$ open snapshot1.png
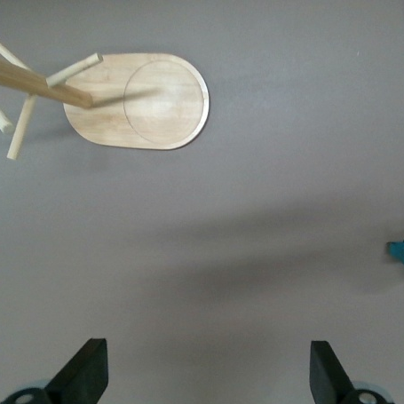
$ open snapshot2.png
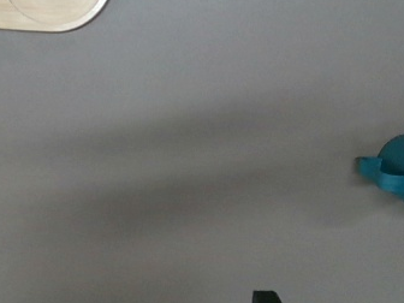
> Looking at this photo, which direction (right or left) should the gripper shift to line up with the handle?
Right.
